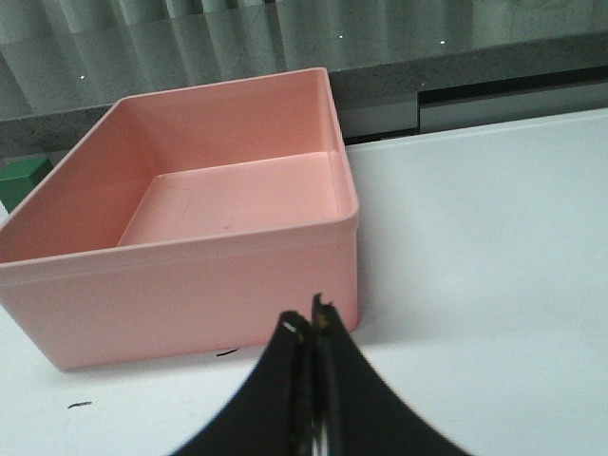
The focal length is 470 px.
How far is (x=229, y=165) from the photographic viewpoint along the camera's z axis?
57.9 cm

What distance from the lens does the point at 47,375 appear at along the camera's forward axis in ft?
1.105

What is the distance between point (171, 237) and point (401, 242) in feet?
0.728

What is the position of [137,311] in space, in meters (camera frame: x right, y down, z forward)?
(-0.105, 0.060, 0.302)

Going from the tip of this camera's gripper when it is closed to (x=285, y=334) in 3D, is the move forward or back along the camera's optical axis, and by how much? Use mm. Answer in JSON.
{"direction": "back", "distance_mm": 19}

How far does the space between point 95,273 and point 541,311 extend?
11.44 inches

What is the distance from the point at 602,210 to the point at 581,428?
224mm

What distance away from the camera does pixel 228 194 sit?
0.518 m

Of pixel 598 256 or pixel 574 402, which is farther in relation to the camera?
pixel 598 256

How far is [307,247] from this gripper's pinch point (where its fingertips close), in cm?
16.0

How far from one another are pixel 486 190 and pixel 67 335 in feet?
1.243

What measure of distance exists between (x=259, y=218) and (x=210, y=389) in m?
0.200

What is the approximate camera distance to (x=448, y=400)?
10.81 inches

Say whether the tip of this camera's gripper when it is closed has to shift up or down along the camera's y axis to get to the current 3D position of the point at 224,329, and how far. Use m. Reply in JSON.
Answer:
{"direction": "down", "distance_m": 0.043}

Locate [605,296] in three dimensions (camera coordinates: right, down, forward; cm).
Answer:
(20.9, 5.5, 32.3)

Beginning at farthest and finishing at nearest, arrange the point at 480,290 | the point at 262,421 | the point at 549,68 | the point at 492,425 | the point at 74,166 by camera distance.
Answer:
the point at 549,68, the point at 74,166, the point at 480,290, the point at 492,425, the point at 262,421

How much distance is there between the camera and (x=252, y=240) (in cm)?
27.1

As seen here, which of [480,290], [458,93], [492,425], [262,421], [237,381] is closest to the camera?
[262,421]

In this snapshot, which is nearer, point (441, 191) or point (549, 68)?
point (441, 191)

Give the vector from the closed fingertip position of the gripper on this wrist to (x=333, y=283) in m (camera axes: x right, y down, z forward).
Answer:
(0.018, 0.010, 0.178)

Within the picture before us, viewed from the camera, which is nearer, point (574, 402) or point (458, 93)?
point (574, 402)

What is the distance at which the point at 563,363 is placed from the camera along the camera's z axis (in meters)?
0.284

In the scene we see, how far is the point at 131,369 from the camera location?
32.9 cm

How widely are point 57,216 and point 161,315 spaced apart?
0.466 ft

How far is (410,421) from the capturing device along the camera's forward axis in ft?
0.225

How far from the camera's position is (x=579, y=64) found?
52.8 centimetres

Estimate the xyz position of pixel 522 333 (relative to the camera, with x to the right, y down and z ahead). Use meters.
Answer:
(0.144, 0.076, 0.307)
